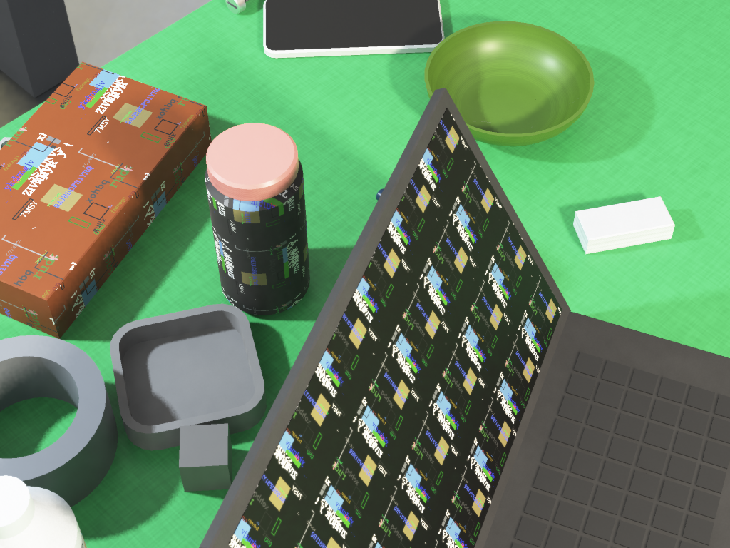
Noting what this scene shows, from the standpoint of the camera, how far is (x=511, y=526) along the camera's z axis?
0.789 meters

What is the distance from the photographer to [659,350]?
87.1cm

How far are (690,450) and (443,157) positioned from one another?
0.816 feet

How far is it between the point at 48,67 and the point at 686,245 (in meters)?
1.630

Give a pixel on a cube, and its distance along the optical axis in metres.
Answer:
(205,457), 0.800 metres

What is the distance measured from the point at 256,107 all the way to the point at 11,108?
1407mm

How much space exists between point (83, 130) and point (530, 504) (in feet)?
1.421

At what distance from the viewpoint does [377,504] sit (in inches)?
27.34

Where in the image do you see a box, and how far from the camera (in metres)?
[88, 188], 0.923 metres

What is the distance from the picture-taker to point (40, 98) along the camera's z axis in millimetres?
2340

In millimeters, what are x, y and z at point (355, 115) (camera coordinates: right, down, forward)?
(-8, -128, 1033)

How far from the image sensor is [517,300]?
834 mm

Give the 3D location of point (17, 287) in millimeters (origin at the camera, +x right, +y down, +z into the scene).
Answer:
(-235, 9, 867)

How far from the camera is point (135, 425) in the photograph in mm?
826

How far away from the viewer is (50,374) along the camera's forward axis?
0.841 m

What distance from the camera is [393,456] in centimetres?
71.0

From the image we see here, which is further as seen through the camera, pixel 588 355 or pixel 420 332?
pixel 588 355

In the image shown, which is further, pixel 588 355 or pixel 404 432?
pixel 588 355

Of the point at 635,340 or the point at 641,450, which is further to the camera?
the point at 635,340
